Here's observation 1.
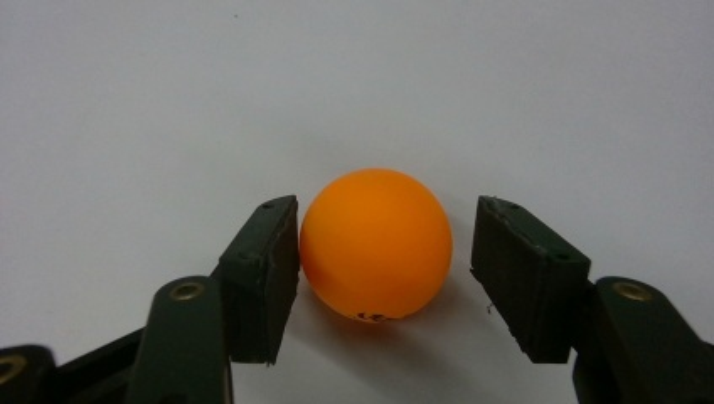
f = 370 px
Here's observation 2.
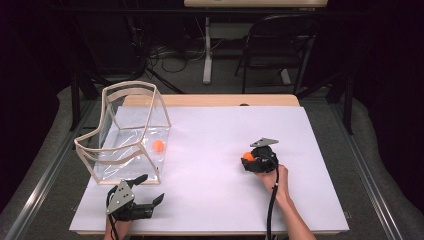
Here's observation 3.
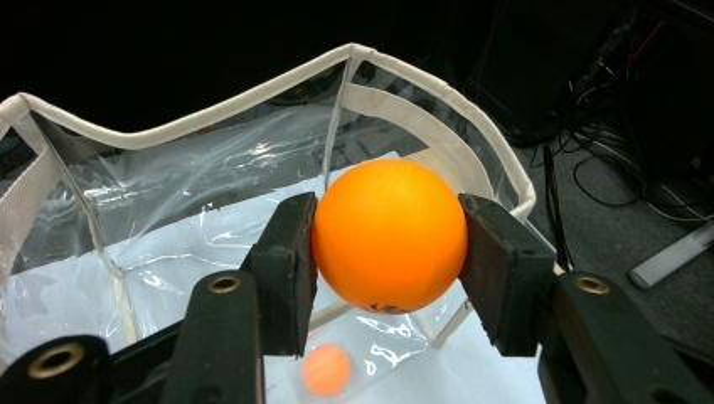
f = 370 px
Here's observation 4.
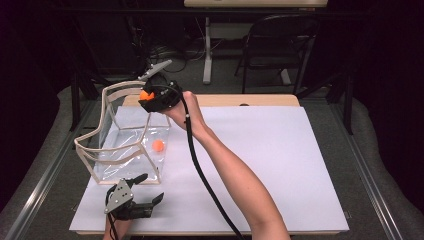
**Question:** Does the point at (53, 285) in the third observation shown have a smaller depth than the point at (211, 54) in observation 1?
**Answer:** no

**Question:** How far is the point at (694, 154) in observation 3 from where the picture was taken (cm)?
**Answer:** 128.2

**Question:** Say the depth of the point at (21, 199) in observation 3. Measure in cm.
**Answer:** 20.3

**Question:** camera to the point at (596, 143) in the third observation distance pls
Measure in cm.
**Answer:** 163.5

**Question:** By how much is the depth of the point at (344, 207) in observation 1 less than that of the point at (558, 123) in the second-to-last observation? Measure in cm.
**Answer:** 146.5

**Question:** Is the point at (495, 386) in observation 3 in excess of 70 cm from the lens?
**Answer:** no

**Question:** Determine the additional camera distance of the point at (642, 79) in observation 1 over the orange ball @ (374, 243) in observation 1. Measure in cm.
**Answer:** 7.3

